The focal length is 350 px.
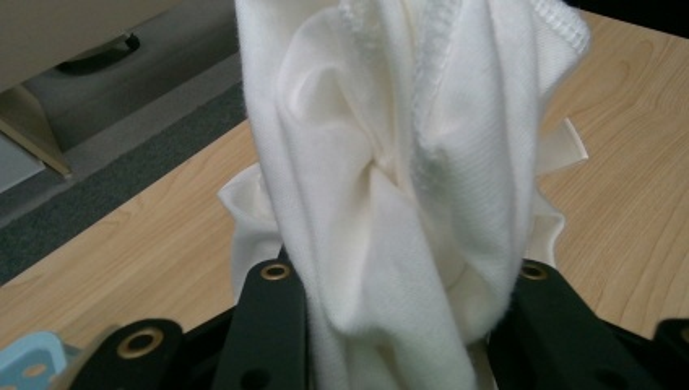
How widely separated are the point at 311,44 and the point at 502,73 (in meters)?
0.040

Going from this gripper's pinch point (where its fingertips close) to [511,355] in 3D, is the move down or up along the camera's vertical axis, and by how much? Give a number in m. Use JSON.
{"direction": "down", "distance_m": 0.022}

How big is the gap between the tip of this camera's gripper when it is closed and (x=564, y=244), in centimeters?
19.7

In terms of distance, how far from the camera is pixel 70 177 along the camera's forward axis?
1.245m

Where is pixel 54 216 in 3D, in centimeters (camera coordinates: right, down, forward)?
(-95.6, 7.1, 115.1)

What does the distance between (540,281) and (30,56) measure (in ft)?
4.730

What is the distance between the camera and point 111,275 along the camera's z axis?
287 mm

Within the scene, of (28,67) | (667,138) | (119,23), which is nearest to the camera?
(667,138)

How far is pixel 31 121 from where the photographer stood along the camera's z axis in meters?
1.285

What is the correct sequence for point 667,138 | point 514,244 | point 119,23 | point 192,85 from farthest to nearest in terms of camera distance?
point 192,85
point 119,23
point 667,138
point 514,244

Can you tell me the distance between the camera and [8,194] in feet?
3.806

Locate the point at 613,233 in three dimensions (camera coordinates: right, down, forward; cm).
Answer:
(18.8, 2.7, 24.5)

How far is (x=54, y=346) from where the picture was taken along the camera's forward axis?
0.174 metres

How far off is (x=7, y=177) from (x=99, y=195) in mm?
280

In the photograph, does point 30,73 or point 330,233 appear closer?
point 330,233

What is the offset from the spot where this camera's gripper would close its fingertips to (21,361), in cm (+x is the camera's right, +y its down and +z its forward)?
(-16.9, 7.5, 6.0)

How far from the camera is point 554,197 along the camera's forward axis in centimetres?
26.7

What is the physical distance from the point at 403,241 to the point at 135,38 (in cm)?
205.6

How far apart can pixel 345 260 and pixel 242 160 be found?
288mm

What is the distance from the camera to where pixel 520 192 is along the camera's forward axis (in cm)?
6.4

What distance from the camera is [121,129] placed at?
1.363 meters

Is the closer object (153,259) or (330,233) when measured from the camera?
(330,233)

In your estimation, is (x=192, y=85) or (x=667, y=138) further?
(x=192, y=85)

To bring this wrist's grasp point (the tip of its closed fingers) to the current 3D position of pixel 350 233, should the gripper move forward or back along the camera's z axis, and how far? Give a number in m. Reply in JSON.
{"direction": "back", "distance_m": 0.041}

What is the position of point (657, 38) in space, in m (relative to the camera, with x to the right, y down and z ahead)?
(0.311, -0.156, 0.349)

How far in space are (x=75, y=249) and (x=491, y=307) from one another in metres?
0.358

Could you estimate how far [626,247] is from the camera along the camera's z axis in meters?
0.238
